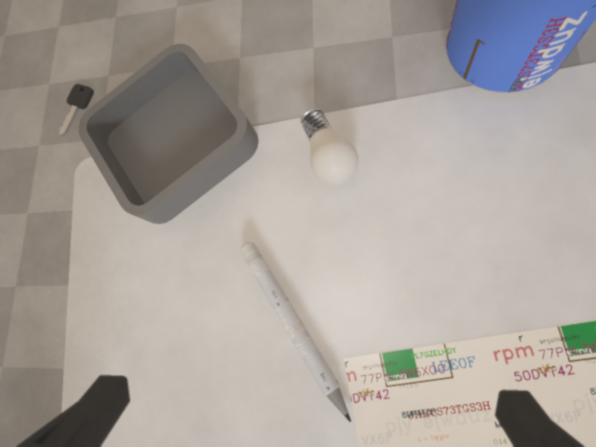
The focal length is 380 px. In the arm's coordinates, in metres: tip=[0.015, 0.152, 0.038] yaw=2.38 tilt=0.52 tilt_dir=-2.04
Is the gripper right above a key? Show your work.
Key: pixel (76, 102)
Going straight down, the gripper lands at: (344, 352)
Error right in the image: about -0.218 m
Error up in the image: about 0.184 m
Image right, in the arm's axes = (cos(yaw), sin(yaw)) = (cos(2.38), sin(2.38)) = (-0.724, 0.690)
Image up, in the arm's axes = (-sin(yaw), cos(yaw)) = (-0.690, -0.724)
Move = error right * image right + error up * image up = -0.218 * (-0.724, 0.690) + 0.184 * (-0.690, -0.724) = (0.031, -0.284) m
Target = tip + move = (0.015, 0.152) + (0.031, -0.284) = (0.046, -0.132) m
Length of the move = sqrt(0.031^2 + (-0.284)^2) = 0.286 m
Lined up (within 0.02 m)? 0.286 >= 0.02, so no
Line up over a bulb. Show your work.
Bulb: pixel (329, 150)
Going straight down, the gripper lands at: (344, 352)
Error right in the image: about -0.008 m
Error up in the image: about 0.118 m
Image right, in the arm's axes = (cos(yaw), sin(yaw)) = (cos(2.38), sin(2.38)) = (-0.724, 0.690)
Image up, in the arm's axes = (-sin(yaw), cos(yaw)) = (-0.690, -0.724)
Move = error right * image right + error up * image up = -0.008 * (-0.724, 0.690) + 0.118 * (-0.690, -0.724) = (-0.076, -0.091) m
Target = tip + move = (0.015, 0.152) + (-0.076, -0.091) = (-0.061, 0.061) m
Length of the move = sqrt((-0.076)^2 + (-0.091)^2) = 0.119 m
Lined up before the move (within 0.02 m)? 0.119 >= 0.02, so no
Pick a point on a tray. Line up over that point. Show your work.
Tray: pixel (167, 135)
Going straight down, the gripper lands at: (344, 352)
Error right in the image: about -0.134 m
Error up in the image: about 0.149 m
Image right, in the arm's axes = (cos(yaw), sin(yaw)) = (cos(2.38), sin(2.38)) = (-0.724, 0.690)
Image up, in the arm's axes = (-sin(yaw), cos(yaw)) = (-0.690, -0.724)
Move = error right * image right + error up * image up = -0.134 * (-0.724, 0.690) + 0.149 * (-0.690, -0.724) = (-0.006, -0.200) m
Target = tip + move = (0.015, 0.152) + (-0.006, -0.200) = (0.009, -0.048) m
Length of the move = sqrt((-0.006)^2 + (-0.200)^2) = 0.200 m
Lined up before the move (within 0.02 m)? 0.200 >= 0.02, so no
